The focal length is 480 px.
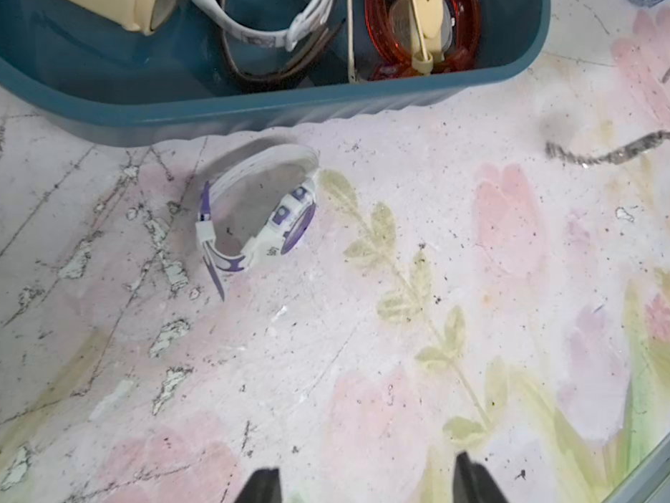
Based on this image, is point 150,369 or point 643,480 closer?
point 150,369

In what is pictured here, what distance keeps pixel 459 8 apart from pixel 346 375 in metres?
0.197

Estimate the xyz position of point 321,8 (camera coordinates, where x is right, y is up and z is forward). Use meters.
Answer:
(-0.005, 0.099, 0.204)

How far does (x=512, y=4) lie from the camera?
0.240m

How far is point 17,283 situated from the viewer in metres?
0.193

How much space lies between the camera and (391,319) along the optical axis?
0.248 meters

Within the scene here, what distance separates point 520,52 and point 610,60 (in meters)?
0.169

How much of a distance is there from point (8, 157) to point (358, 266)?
0.504 feet

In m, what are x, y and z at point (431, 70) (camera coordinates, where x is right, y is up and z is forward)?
(0.049, 0.085, 0.234)

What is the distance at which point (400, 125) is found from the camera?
10.33 inches

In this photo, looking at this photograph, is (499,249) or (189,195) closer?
(189,195)

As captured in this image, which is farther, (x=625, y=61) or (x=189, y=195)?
(x=625, y=61)

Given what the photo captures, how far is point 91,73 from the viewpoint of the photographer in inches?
8.16

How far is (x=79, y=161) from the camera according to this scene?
205mm

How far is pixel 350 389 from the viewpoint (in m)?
0.236

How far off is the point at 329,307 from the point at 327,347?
0.017 metres

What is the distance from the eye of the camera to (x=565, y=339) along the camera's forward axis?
0.289 m

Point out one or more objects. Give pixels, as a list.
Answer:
- storage box [258, 106]
